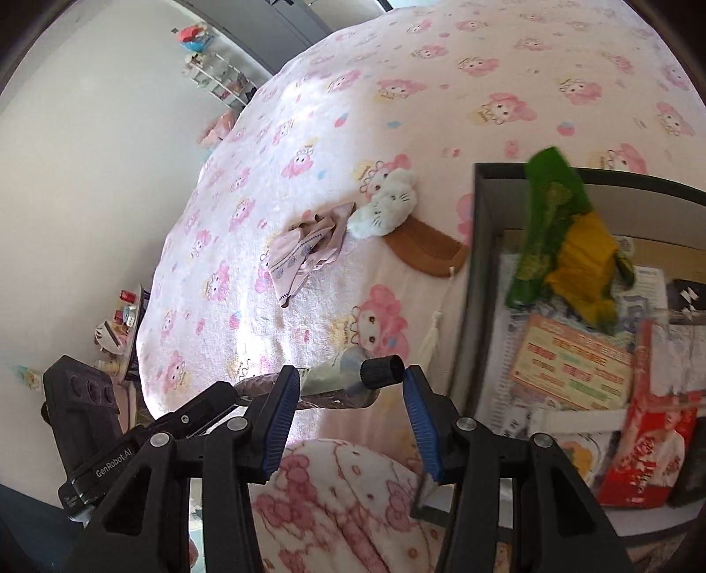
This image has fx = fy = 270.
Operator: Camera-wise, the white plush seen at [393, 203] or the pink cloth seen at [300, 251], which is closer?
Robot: white plush
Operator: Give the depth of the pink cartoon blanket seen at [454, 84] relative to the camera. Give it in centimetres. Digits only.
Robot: 32.5
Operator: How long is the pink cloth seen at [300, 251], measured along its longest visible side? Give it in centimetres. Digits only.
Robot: 16.1
